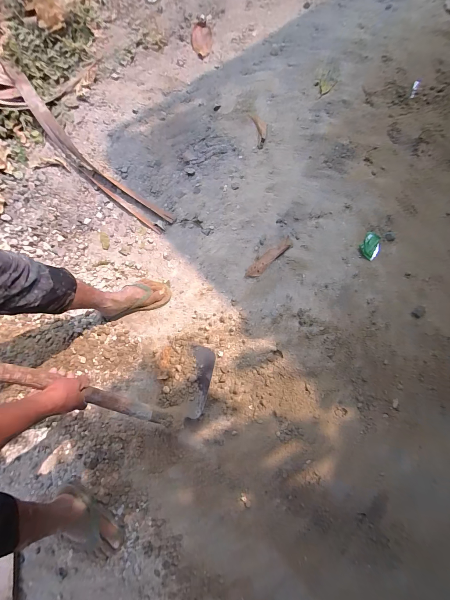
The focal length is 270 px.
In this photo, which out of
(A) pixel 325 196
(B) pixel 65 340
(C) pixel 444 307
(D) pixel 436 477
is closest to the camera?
(D) pixel 436 477

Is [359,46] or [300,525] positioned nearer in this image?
[300,525]

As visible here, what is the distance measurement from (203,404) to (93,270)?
0.661 meters

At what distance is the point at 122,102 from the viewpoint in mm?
1178

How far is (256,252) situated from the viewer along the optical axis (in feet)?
3.334

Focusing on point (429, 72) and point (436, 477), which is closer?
point (436, 477)

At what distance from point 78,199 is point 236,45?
1.068 m

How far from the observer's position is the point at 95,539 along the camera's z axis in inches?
31.37

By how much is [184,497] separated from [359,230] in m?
1.100

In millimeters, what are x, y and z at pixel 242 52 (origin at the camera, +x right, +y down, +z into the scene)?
(81, -1171, 1268)

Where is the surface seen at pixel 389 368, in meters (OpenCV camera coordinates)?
(0.522, 0.218, 0.850)

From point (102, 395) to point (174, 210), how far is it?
29.69 inches

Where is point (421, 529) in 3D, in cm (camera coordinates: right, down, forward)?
(54.1, 63.1, 73.7)

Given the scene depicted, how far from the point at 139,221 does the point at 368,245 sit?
2.893ft

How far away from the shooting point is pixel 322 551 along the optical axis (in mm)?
775

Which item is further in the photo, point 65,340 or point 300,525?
point 65,340

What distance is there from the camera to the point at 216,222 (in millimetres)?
1077

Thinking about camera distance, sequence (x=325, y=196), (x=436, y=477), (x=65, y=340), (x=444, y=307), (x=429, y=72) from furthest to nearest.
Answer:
(x=429, y=72), (x=325, y=196), (x=65, y=340), (x=444, y=307), (x=436, y=477)

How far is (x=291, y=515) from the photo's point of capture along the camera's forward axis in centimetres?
81.1

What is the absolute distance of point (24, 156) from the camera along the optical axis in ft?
3.749

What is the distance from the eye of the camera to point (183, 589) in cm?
77.5

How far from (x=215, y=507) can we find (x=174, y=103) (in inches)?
62.18

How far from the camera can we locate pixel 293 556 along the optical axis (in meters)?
0.783
